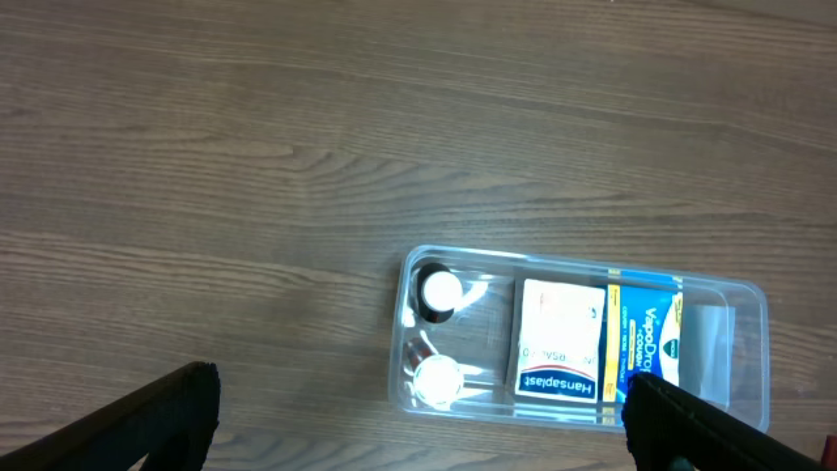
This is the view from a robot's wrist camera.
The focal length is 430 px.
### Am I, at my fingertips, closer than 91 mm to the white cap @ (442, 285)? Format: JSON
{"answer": false}

